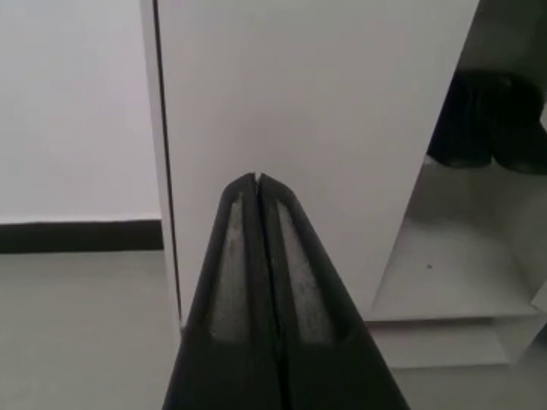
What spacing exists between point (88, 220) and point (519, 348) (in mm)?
772

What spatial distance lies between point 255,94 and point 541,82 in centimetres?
53.8

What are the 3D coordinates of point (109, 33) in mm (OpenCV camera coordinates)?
(-235, -245, 689)

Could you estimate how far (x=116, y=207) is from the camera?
2.948 feet

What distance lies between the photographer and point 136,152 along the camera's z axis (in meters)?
0.828

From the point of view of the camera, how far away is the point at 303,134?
18.96 inches

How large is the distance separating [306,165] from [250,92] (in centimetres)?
10.5

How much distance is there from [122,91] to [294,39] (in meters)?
0.420

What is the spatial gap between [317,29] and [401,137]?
0.501ft

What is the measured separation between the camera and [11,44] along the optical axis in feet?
2.223

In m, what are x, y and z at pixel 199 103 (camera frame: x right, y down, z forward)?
(-0.066, -0.090, 0.434)

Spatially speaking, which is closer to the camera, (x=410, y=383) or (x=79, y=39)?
(x=79, y=39)

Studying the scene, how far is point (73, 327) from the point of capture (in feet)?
2.744

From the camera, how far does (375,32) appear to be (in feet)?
1.396

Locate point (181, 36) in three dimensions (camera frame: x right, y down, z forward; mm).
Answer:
(-74, -134, 391)

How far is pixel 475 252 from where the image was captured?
842mm

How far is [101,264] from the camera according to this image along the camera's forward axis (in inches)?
36.97

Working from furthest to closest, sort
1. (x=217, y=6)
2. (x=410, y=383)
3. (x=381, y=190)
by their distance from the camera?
1. (x=410, y=383)
2. (x=381, y=190)
3. (x=217, y=6)

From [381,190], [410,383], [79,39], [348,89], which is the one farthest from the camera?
[410,383]

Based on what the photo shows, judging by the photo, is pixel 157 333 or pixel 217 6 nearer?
pixel 217 6

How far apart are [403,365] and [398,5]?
0.595m

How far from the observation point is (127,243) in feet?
3.105

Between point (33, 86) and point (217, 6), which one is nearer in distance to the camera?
point (217, 6)
